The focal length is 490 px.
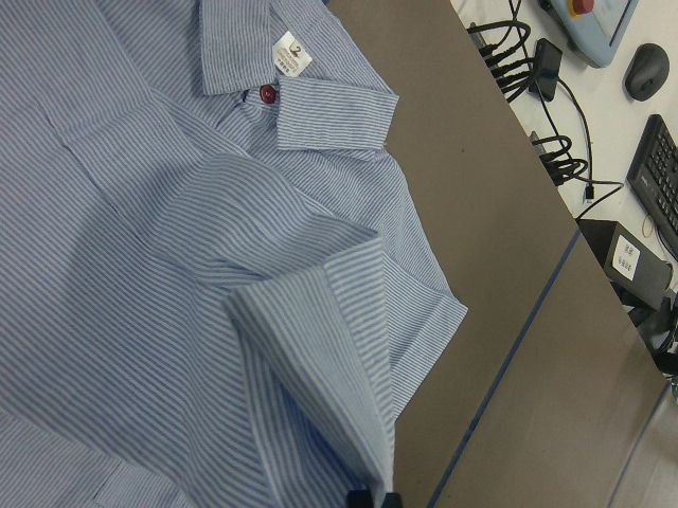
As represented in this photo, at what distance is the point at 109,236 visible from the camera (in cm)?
28.4

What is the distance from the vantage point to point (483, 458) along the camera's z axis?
0.54 m

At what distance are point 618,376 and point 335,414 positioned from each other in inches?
27.20

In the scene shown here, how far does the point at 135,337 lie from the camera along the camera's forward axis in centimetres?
29.8

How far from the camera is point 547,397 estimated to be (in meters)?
0.60

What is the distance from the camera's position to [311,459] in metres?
0.17

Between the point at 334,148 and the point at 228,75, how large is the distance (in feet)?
0.29

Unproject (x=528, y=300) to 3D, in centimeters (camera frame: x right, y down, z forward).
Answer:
(21.2, 4.9, 55.4)

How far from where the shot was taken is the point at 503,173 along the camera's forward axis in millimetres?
500

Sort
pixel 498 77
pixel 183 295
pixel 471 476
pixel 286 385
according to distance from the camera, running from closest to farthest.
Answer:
1. pixel 286 385
2. pixel 183 295
3. pixel 471 476
4. pixel 498 77

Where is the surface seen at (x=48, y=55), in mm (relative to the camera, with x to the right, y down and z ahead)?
(-153, -106, 257)

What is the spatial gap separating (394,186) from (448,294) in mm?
123

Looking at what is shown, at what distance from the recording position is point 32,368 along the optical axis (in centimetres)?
26.8

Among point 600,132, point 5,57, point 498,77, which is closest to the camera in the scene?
point 5,57

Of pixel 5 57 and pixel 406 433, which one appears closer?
pixel 5 57

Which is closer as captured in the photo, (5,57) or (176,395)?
(5,57)

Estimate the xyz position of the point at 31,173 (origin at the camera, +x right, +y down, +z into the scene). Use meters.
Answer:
(-0.162, -0.044, 0.259)

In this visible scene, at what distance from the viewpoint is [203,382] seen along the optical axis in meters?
0.20

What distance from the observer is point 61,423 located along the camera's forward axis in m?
0.28

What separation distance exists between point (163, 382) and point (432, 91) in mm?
317

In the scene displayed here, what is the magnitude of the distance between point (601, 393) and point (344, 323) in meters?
0.64

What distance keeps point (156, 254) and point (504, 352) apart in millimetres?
392

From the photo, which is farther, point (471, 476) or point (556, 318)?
point (556, 318)
